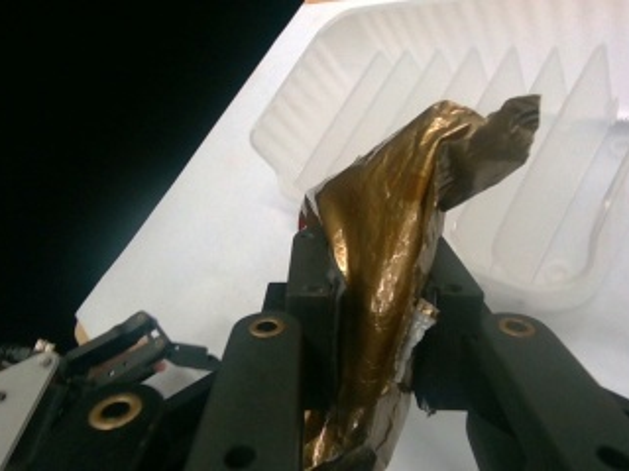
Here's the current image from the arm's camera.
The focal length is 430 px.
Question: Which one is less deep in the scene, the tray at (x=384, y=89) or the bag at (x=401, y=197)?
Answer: the bag

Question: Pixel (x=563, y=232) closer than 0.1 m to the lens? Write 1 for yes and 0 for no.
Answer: 0

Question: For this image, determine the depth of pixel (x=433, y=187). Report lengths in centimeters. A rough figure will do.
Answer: 8 cm

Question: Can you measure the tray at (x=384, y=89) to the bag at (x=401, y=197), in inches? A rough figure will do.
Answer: 10 in

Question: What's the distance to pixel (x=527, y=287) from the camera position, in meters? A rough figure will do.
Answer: 0.21 m

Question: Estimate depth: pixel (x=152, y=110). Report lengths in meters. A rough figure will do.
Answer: 0.55 m

